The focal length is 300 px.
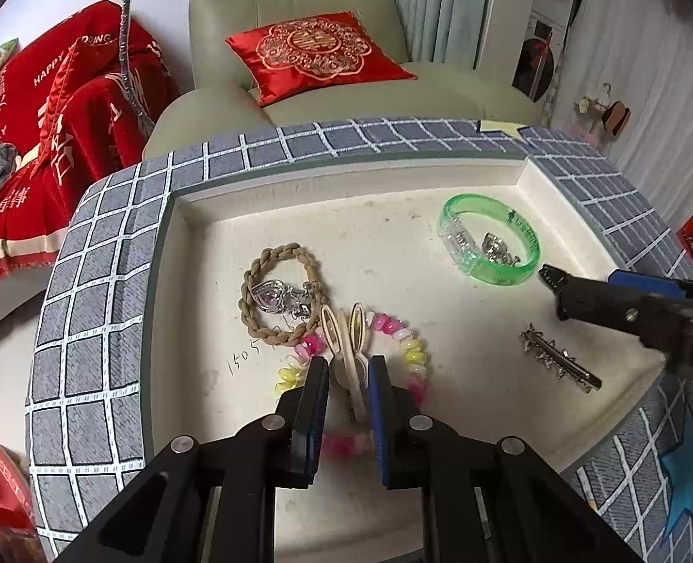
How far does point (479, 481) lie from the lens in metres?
0.059

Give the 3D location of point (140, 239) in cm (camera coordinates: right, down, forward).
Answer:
(-15.8, -3.3, 18.9)

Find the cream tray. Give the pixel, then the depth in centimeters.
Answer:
(394, 184), 21.1 centimeters

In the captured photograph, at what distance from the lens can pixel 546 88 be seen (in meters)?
1.351

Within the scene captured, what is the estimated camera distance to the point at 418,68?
0.752m

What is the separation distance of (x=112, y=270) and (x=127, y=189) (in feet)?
0.360

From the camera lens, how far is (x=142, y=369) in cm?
10.0

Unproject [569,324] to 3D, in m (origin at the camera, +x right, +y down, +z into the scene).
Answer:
(0.143, 0.027, 0.153)

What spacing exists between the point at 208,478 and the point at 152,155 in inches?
20.49

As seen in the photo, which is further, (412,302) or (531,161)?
(531,161)

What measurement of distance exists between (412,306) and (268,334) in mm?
77

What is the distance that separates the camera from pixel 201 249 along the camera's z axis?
178mm

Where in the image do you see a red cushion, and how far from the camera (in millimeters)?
(316, 54), 593 millimeters

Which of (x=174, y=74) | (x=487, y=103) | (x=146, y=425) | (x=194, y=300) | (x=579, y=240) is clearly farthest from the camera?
(x=174, y=74)

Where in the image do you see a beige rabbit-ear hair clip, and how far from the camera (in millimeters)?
(343, 332), 141 millimeters

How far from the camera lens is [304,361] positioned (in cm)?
13.3

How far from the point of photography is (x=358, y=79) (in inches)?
24.29

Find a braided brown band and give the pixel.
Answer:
(280, 296)

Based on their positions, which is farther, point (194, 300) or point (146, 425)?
point (194, 300)

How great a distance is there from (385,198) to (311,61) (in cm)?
62.1

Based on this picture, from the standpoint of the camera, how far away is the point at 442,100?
575 millimetres
